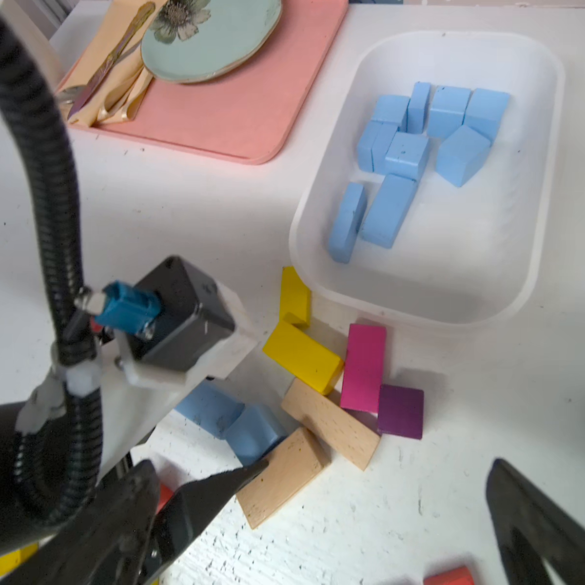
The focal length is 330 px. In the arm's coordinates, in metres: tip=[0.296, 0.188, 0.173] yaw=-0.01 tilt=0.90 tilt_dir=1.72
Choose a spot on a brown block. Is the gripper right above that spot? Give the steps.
Brown block: pixel (336, 427)
Going straight down, the gripper lands at: (364, 458)
Error right in the image ≈ -0.019 m
Error up in the image ≈ 0.019 m
Image right, in the arm's axes = (cos(yaw), sin(yaw)) = (cos(-0.01), sin(-0.01)) = (1.000, -0.010)
Image up, in the arm's axes = (-sin(yaw), cos(yaw)) = (0.010, 1.000)
Move = error right * image right + error up * image up = -0.019 * (1.000, -0.010) + 0.019 * (0.010, 1.000) = (-0.019, 0.019) m
Target = tip + move = (0.296, 0.188) + (-0.019, 0.019) = (0.277, 0.207) m
Distance to move = sqrt((-0.019)^2 + 0.019^2) = 0.027 m
Lined up (within 0.02 m)? 0.027 >= 0.02, so no
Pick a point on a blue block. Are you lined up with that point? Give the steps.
Blue block: pixel (385, 218)
Going straight down, the gripper lands at: (364, 458)
Error right in the image ≈ 0.026 m
Error up in the image ≈ 0.177 m
Image right, in the arm's axes = (cos(yaw), sin(yaw)) = (cos(-0.01), sin(-0.01)) = (1.000, -0.010)
Image up, in the arm's axes = (-sin(yaw), cos(yaw)) = (0.010, 1.000)
Move = error right * image right + error up * image up = 0.026 * (1.000, -0.010) + 0.177 * (0.010, 1.000) = (0.028, 0.177) m
Target = tip + move = (0.296, 0.188) + (0.028, 0.177) = (0.324, 0.365) m
Distance to move = sqrt(0.028^2 + 0.177^2) = 0.179 m
Lined up (within 0.02 m)? 0.179 >= 0.02, so no
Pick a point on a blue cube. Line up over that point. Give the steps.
Blue cube: pixel (459, 159)
Going straight down, the gripper lands at: (364, 458)
Error right in the image ≈ 0.091 m
Error up in the image ≈ 0.213 m
Image right, in the arm's axes = (cos(yaw), sin(yaw)) = (cos(-0.01), sin(-0.01)) = (1.000, -0.010)
Image up, in the arm's axes = (-sin(yaw), cos(yaw)) = (0.010, 1.000)
Move = error right * image right + error up * image up = 0.091 * (1.000, -0.010) + 0.213 * (0.010, 1.000) = (0.093, 0.212) m
Target = tip + move = (0.296, 0.188) + (0.093, 0.212) = (0.389, 0.400) m
Distance to move = sqrt(0.093^2 + 0.212^2) = 0.232 m
Lined up to begin with (within 0.02 m)? 0.232 >= 0.02, so no
